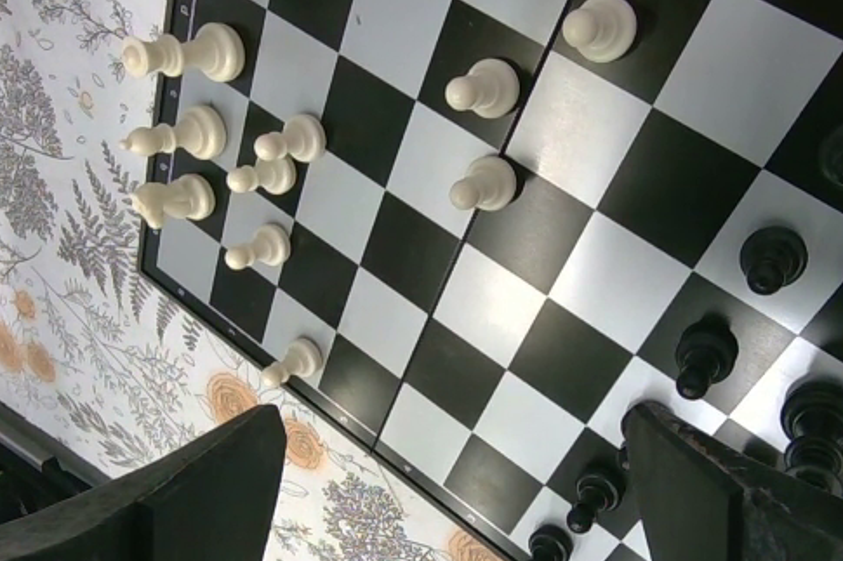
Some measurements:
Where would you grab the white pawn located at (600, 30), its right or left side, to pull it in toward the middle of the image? left
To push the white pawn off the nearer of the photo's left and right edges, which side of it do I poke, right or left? left
